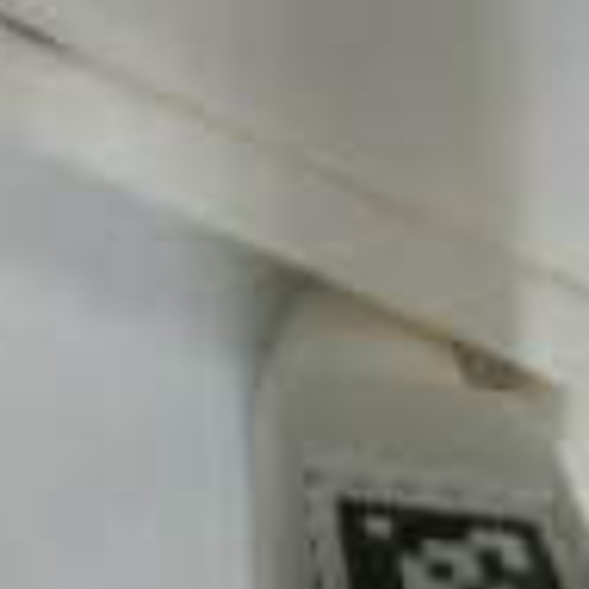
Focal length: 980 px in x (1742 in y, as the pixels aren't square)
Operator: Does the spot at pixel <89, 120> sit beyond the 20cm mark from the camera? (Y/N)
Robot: N
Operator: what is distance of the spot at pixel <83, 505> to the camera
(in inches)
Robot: 5.6in
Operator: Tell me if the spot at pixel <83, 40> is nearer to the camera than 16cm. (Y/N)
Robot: Y
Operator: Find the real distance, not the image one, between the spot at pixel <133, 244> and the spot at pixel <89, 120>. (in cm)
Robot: 2.9cm
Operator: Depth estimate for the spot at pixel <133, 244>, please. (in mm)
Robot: 138mm
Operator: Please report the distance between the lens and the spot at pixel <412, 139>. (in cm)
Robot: 11.3cm
